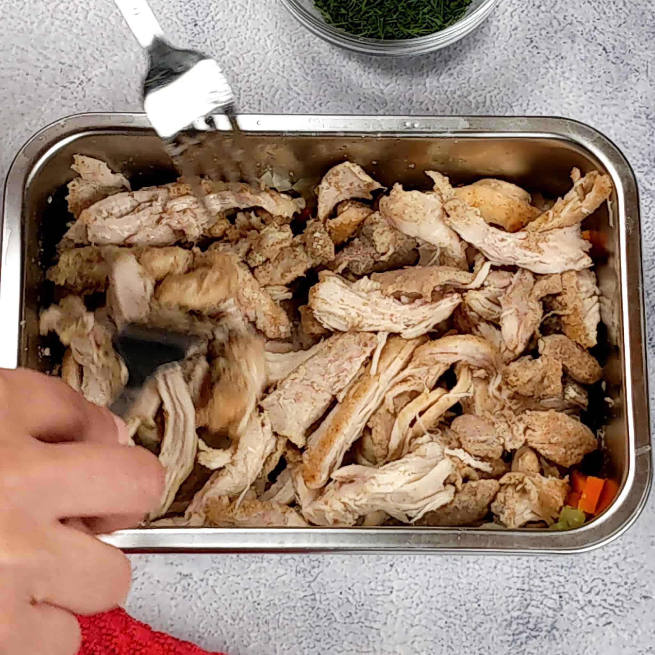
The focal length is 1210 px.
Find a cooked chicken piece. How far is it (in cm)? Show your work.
Pixel: (168, 213)
Edge pixels: (66, 233), (302, 200)
Size in the image = sqrt((302 - 66)^2 + (233 - 200)^2) = 238 px
Physical size: about 9.2 cm
Distance = focal length * physical size / size in the image = 1210 * 9.2 / 238 = 46.8 cm
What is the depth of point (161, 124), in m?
0.44
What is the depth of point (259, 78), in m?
0.49
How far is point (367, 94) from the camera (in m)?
0.49
